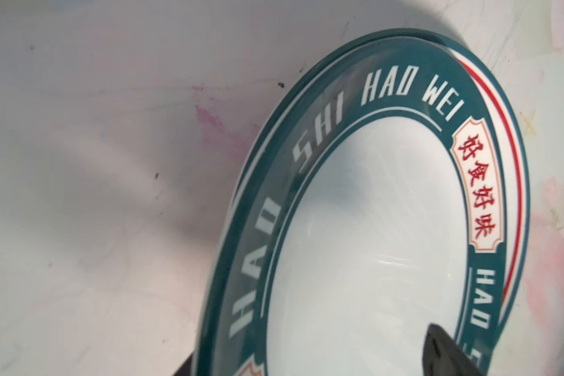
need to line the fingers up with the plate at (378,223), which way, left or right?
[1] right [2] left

1

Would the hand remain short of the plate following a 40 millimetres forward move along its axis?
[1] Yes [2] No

1

